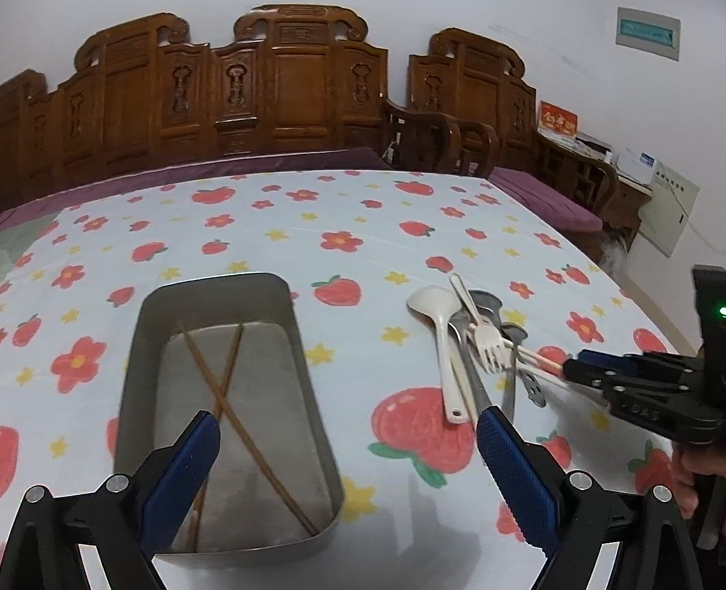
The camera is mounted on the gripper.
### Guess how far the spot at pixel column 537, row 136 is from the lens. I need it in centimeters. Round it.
Around 137 cm.

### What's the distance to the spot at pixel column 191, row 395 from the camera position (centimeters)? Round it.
It's roughly 22 cm from the lens.

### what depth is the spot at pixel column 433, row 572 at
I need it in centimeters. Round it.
Somewhere near 15 cm.

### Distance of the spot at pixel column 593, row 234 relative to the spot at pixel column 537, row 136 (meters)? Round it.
Roughly 0.64 m.

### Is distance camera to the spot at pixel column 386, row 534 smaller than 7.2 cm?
Nope.

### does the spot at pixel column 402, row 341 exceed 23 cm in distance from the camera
Yep.

